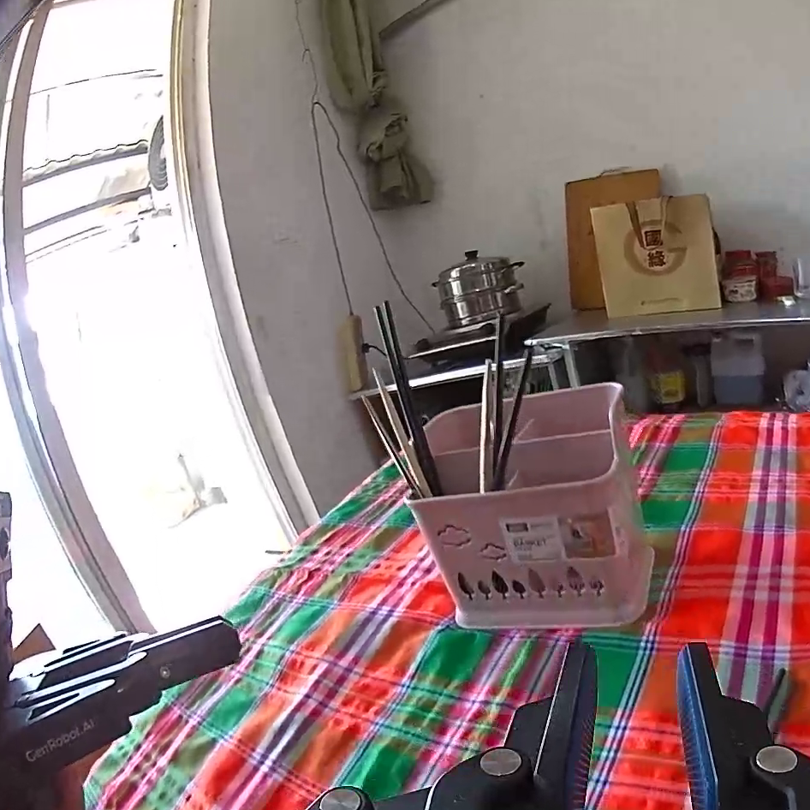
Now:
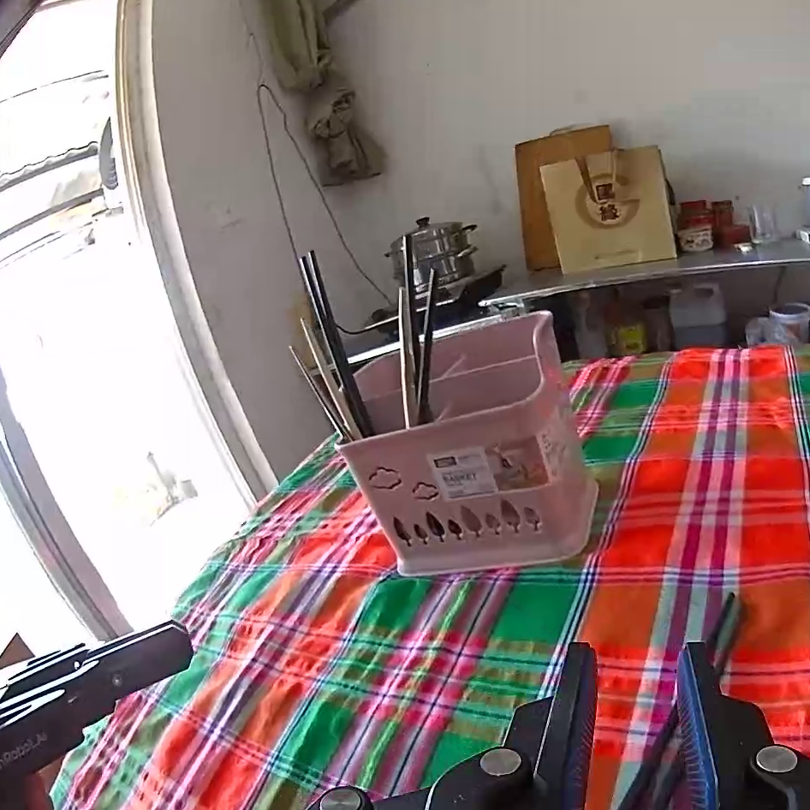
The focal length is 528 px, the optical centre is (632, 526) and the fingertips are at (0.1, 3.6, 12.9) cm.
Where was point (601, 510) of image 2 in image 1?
[657, 577]
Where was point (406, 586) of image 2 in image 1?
[466, 638]
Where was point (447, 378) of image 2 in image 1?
[519, 443]
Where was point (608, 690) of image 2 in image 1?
[668, 756]
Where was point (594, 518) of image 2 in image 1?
[651, 585]
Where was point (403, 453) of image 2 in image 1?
[476, 515]
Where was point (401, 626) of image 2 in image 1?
[462, 678]
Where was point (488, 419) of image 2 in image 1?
[563, 491]
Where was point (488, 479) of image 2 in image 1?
[557, 546]
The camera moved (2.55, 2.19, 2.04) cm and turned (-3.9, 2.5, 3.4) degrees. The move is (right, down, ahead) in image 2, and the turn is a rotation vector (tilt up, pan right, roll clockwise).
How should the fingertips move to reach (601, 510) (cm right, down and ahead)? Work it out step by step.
In image 1: (657, 577)
Lens distortion: small
Without the rotation = (657, 577) rotated by (3.9, -2.5, -3.4) degrees = (636, 540)
Disparity in x = 636 - 601 = 35 px
Pixels from centre = 636 - 632 = 4 px
Depth = (focal length · move right - pixels from centre · move ahead) / disparity = (528 · 2.55 - 4 · 2.04) / 35 = (1346.4 - 8.16) / 35 = 1338.24 / 35 = 38.2 cm
Right of the camera = (x - centre x) · depth / focal length = (601 - 632) · 38.2 / 528 = -2.2 cm
Down from the camera = (y - centre y) · depth / focal length = (510 - 526) · 38.2 / 528 = -1.2 cm
Offset = (right, down, depth) - fingertips = (-2.2, -1.2, 38.2) - (0.1, 3.6, 12.9) = (-2.3, -4.8, 25.3) cm
Between the fingers? no
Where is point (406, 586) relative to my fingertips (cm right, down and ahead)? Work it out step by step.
In image 1: (466, 638)
Lens distortion: too large to triangulate
Depth ≈ 34.2 cm
Right of the camera ≈ -15.7 cm
Down from the camera ≈ 4.2 cm
Offset = (right, down, depth) - fingertips = (-15.7, 4.2, 34.2) - (0.1, 3.6, 12.9) = (-15.8, 0.6, 21.3) cm
Between the fingers? no
